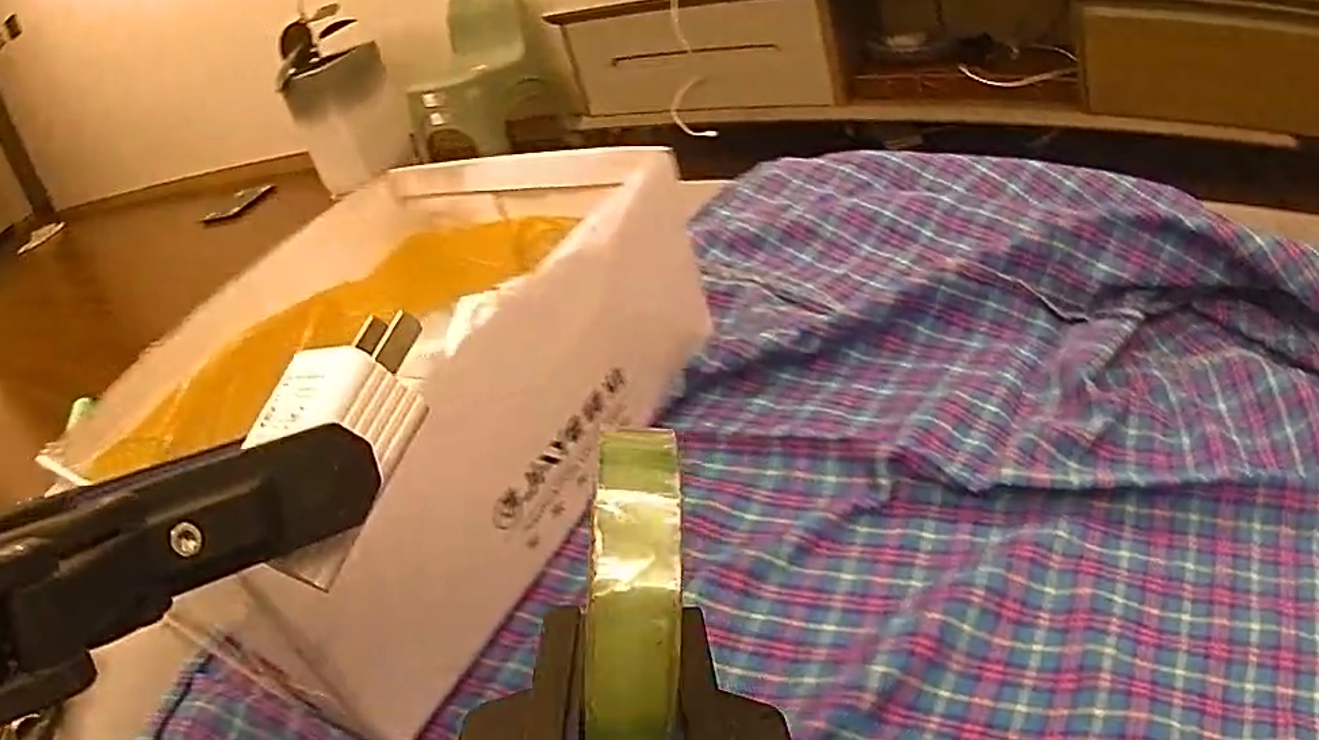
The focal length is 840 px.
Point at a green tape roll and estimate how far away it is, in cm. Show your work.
Location: (630, 697)
Edges: (590, 602), (680, 605)
Size in pixels = sqrt((680 - 590)**2 + (605 - 602)**2) = 90 px
True size ~ 1.0 cm
Distance from the camera = focal length * true size / size in pixels = 840 * 1.0 / 90 = 9.3 cm
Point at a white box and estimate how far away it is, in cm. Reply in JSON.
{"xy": [592, 337], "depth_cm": 38.0}
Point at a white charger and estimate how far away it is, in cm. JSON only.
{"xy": [329, 386], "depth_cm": 14.7}
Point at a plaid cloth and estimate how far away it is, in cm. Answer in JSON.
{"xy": [1089, 509], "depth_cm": 31.4}
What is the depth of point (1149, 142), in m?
1.30
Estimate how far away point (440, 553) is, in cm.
31.6
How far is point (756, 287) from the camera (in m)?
0.50
